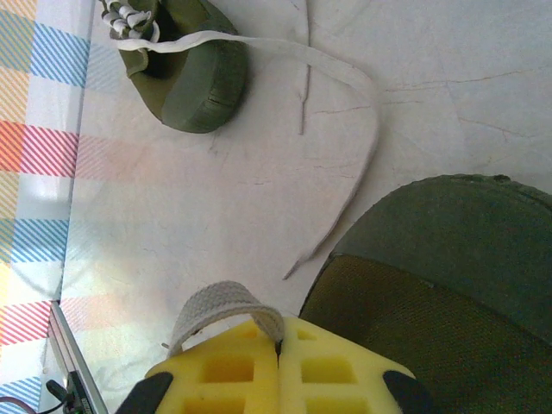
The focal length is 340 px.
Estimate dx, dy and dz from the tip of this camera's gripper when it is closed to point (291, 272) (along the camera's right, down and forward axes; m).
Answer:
(0.010, 0.004, 0.113)

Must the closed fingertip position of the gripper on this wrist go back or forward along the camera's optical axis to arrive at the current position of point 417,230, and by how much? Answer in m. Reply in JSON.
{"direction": "forward", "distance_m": 0.021}

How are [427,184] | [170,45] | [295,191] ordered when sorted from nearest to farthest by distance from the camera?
[427,184]
[295,191]
[170,45]

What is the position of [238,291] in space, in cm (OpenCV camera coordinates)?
(-0.7, 1.8, 7.2)

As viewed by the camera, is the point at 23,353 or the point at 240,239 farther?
the point at 23,353

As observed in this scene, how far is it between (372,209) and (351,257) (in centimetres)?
2.1

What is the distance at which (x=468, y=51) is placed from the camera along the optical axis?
0.458 feet

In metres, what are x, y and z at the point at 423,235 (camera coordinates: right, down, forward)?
(0.050, 0.009, 0.112)

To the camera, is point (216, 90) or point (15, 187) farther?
point (15, 187)

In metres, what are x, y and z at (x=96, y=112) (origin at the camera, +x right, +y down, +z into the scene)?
(-0.278, -0.151, 0.531)

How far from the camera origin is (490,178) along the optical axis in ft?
0.344

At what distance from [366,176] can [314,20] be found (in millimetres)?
105

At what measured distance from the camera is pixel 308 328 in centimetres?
8.2

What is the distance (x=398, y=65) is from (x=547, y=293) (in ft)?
0.386

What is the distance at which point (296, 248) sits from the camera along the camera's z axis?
205 mm

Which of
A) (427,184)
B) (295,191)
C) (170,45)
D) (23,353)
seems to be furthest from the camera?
(23,353)

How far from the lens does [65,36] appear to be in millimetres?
605

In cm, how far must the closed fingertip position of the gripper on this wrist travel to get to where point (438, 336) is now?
5.2

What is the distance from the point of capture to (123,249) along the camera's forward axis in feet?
1.357

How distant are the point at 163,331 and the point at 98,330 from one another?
204 millimetres

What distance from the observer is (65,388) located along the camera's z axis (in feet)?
1.858

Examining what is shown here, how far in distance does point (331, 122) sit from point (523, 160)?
9.4 centimetres

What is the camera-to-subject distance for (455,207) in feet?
0.347

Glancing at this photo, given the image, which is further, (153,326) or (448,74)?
(153,326)

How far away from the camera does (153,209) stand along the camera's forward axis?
1.169 feet

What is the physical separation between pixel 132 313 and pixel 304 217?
11.01 inches

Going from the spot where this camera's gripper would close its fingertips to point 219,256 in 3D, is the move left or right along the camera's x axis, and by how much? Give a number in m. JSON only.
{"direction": "left", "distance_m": 0.042}
